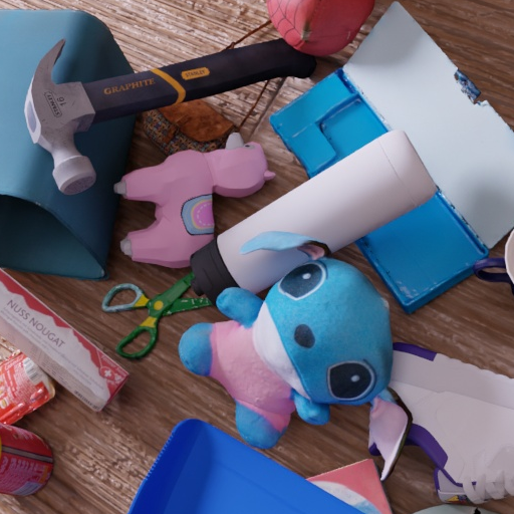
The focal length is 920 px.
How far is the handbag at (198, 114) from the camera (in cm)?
96.2
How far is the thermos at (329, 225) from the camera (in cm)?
83.7
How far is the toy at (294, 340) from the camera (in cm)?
78.6
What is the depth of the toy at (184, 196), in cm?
91.4
